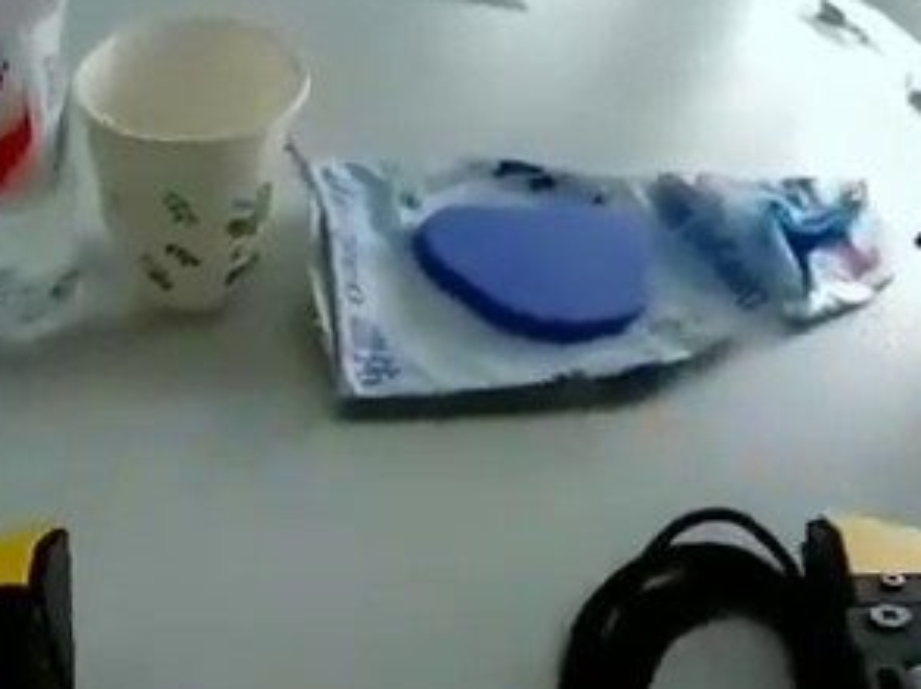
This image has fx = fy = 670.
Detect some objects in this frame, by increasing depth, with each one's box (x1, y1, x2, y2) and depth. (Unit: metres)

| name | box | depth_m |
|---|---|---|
| white paper cup | [72, 19, 310, 310] | 0.211 |
| blue oval object | [414, 200, 652, 344] | 0.266 |
| blue white plastic packet | [301, 160, 890, 401] | 0.298 |

